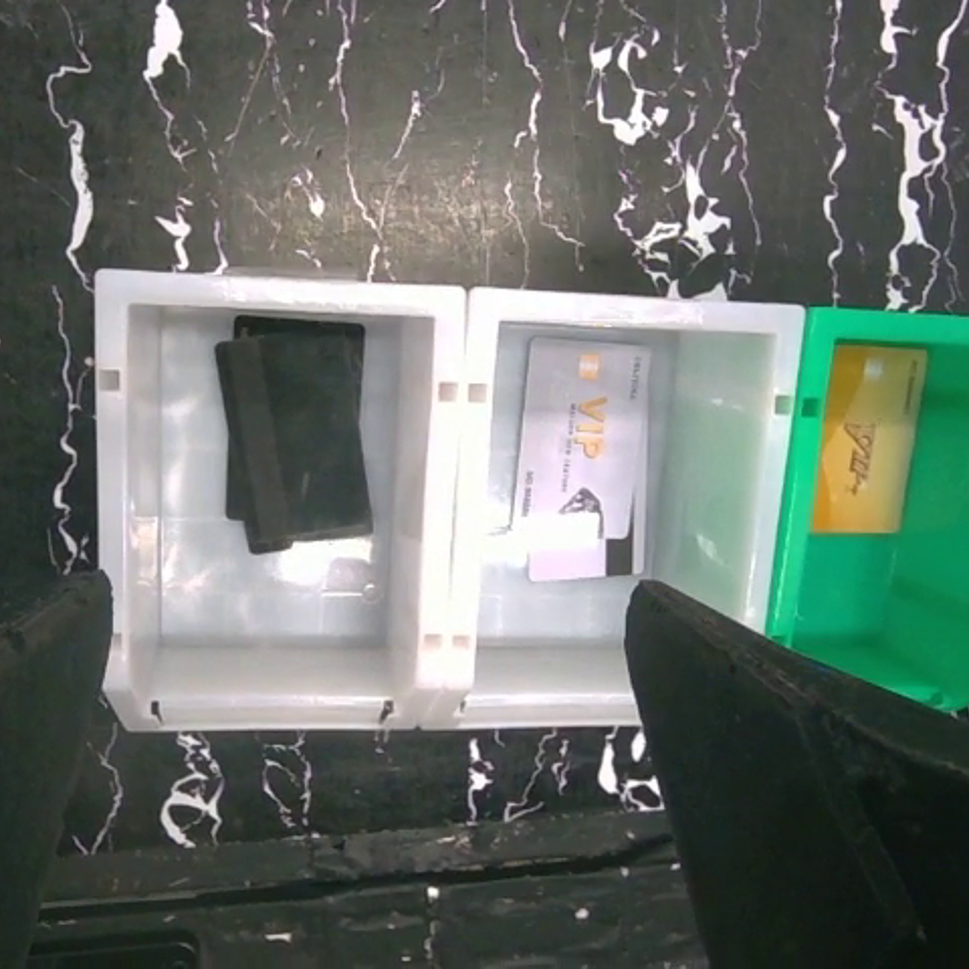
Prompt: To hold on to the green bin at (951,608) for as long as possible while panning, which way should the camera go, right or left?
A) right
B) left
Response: A

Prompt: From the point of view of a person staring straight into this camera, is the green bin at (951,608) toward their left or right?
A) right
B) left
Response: B

